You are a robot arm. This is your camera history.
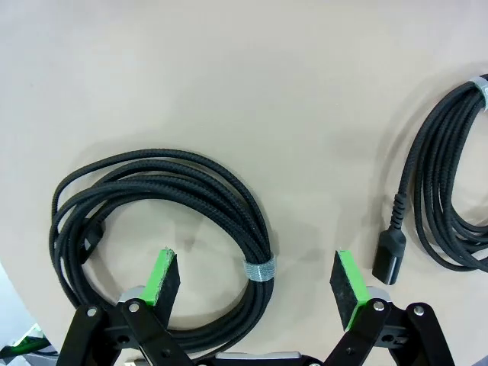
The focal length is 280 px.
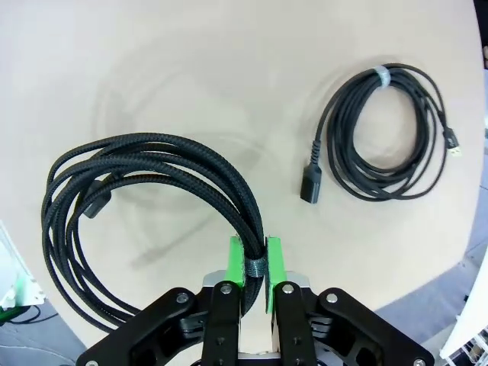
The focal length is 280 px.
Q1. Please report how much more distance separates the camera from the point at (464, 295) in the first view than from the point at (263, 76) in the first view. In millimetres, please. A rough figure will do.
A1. 34mm

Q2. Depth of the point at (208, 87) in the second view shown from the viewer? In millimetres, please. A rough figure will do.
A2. 203mm

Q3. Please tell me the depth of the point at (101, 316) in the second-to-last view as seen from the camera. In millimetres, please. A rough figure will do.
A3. 84mm

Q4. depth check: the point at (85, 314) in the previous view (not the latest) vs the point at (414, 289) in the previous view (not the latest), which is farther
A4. The point at (414, 289) in the previous view (not the latest)

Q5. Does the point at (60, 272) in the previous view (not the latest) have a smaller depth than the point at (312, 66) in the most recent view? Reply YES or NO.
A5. YES

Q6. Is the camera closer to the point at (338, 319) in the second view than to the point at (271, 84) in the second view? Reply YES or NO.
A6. YES

